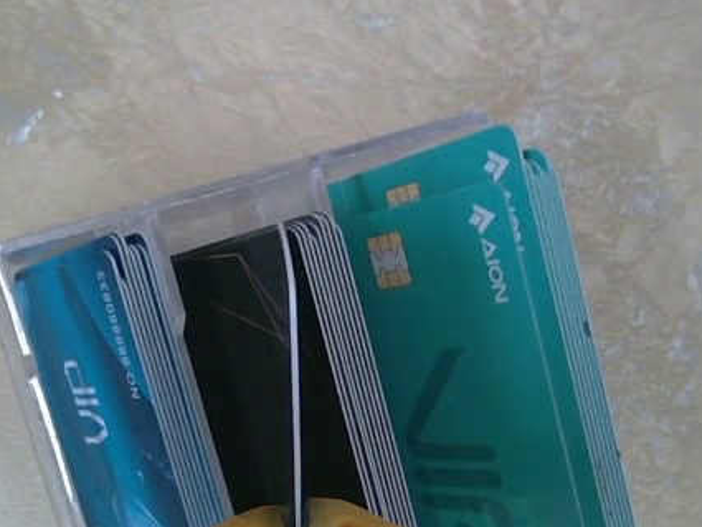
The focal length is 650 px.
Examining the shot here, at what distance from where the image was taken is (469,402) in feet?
0.422

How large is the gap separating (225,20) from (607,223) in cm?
12.6

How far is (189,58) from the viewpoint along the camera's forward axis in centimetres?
17.7

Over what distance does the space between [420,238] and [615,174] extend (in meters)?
0.101

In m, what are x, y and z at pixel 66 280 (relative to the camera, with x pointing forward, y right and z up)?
(0.136, -0.061, -0.004)

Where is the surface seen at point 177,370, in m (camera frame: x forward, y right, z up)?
(0.127, -0.035, -0.022)

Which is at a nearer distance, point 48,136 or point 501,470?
point 501,470

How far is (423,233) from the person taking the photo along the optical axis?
0.419 feet

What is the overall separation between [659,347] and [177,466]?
15.2 centimetres

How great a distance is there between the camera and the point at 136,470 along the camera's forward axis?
0.135 metres

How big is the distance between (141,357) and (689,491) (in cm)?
17.7

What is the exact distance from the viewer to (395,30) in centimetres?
18.9

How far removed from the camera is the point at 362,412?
4.79 inches

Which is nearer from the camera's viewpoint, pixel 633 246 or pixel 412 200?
pixel 412 200

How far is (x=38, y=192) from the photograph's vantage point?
0.555 ft

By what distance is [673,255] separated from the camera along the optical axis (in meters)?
0.206

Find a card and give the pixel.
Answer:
(294,370)

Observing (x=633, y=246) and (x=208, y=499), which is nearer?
(x=208, y=499)
